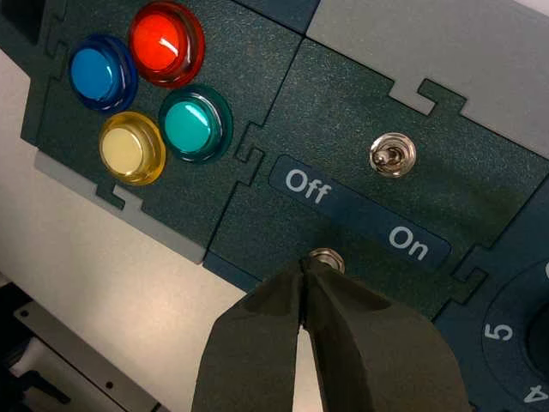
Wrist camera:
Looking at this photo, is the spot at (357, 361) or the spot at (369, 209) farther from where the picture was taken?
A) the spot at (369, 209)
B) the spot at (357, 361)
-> A) the spot at (369, 209)
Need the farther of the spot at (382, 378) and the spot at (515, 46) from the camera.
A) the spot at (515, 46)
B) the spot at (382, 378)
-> A) the spot at (515, 46)
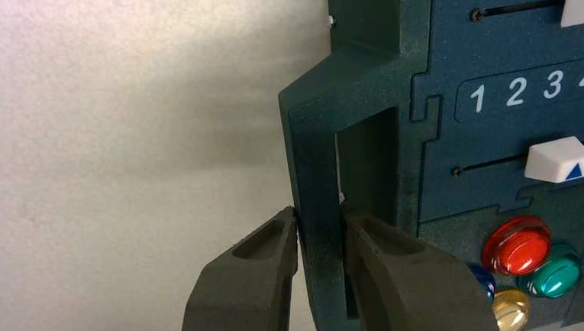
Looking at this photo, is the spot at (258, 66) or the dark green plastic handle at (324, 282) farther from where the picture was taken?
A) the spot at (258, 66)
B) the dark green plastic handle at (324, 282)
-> A) the spot at (258, 66)
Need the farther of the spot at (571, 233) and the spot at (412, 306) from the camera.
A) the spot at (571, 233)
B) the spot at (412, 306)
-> A) the spot at (571, 233)
